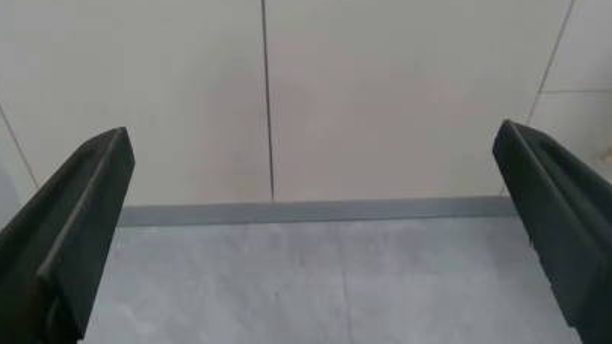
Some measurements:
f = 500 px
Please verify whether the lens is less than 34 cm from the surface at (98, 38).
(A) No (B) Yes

A

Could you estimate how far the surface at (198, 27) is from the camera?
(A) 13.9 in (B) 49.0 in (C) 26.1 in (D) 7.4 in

C

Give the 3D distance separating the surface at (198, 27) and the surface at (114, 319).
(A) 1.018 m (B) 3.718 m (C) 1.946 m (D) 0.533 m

D

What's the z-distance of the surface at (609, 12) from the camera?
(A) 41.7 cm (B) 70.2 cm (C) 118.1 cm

B

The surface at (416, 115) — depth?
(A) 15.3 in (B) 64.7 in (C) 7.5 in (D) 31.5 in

D

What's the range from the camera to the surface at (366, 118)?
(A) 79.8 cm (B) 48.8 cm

A

